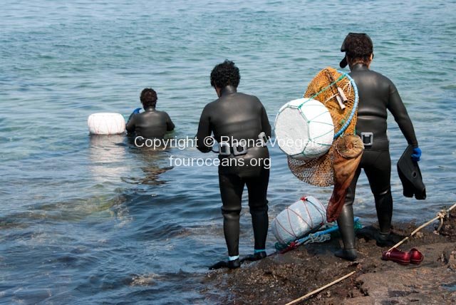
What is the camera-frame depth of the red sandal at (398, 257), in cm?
601.2
